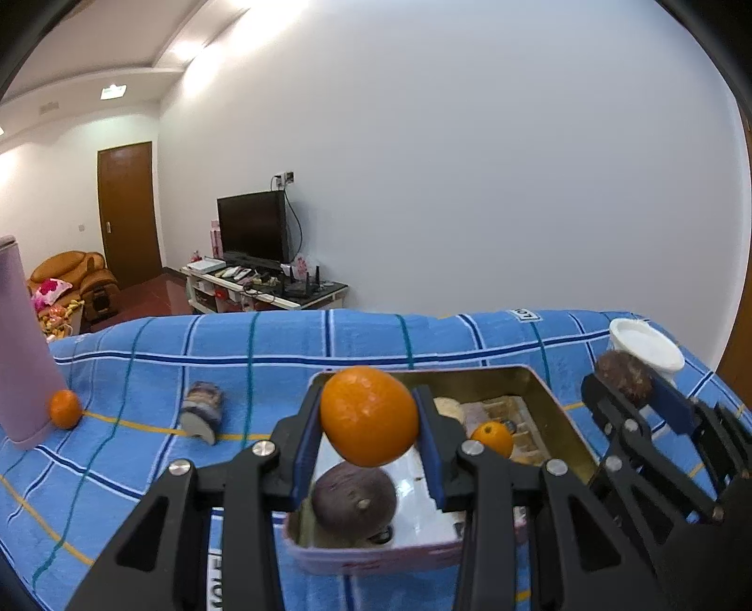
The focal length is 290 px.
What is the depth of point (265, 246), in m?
1.687
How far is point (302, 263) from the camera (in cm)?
159.1
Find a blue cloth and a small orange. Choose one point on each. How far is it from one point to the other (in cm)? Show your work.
Blue cloth: pixel (134, 431), depth ≈ 19.8 cm
Small orange: pixel (369, 412), depth ≈ 9.2 cm
Gap across the image ≈ 24.3 cm
Depth gap = 19.8 − 9.2 = 10.6 cm
Total distance = √(gap across the image² + depth gap²) = √(24.3² + 10.6²) = 26.5 cm
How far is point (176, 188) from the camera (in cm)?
259.4
